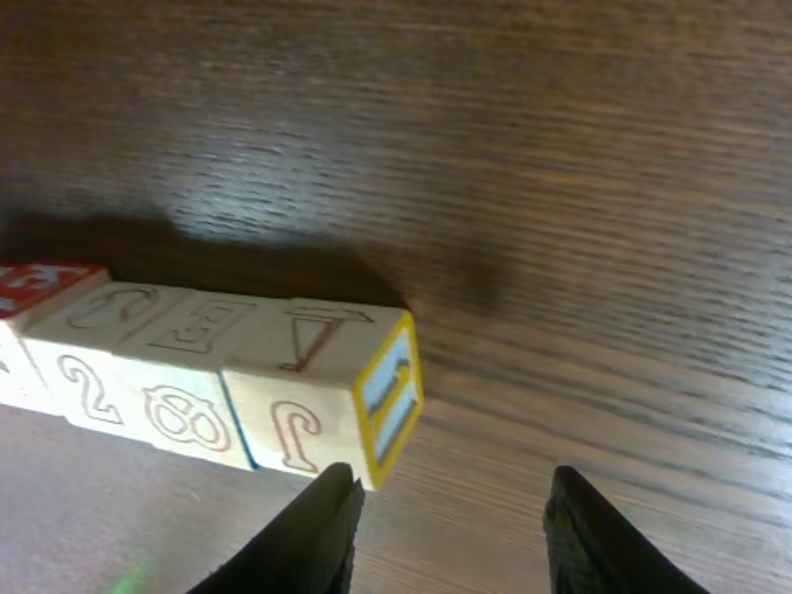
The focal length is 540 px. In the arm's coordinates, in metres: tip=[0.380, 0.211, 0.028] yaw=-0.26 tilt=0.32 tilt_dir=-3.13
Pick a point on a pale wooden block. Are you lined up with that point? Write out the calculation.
Pale wooden block: at (70, 344)
Spot straight below the gripper: (497, 371)
Error right in the picture ≈ -0.095 m
Error up in the picture ≈ 0.006 m
Picture right, in the arm's axes = (cos(yaw), sin(yaw)) = (cos(-0.26), sin(-0.26)) = (0.966, -0.257)
Picture up, in the arm's axes = (-sin(yaw), cos(yaw)) = (0.257, 0.966)
Move = error right × picture right + error up × picture up = -0.095 × (0.966, -0.257) + 0.006 × (0.257, 0.966) = (-0.090, 0.030) m
Target = tip + move = (0.380, 0.211) + (-0.090, 0.030) = (0.290, 0.241) m
Length of the move = √((-0.090)² + 0.030²) = 0.095 m
Lined up (within 0.02 m)? 0.095 ≥ 0.02, so no
